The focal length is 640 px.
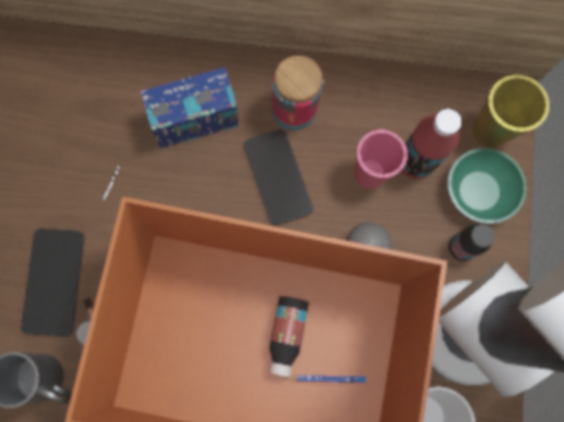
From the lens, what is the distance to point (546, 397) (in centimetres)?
183.9

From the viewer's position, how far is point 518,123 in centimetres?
97.6

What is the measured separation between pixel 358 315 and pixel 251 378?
179mm

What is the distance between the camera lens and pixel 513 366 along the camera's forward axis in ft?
2.422

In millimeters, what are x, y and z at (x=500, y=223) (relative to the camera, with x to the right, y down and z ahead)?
(325, 20, 977)

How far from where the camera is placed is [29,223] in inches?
37.48

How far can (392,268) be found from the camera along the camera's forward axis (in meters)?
0.821

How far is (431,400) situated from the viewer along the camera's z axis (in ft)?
2.992

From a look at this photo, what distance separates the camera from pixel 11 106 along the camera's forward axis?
0.993 meters

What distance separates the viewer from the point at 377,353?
925mm

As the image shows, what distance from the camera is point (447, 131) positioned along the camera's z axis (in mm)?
827

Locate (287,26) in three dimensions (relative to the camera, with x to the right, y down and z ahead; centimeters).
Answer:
(0.7, -27.5, 96.3)

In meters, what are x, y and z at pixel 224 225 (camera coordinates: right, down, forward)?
(-0.069, 0.017, 0.765)

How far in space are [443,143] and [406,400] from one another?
0.333 m
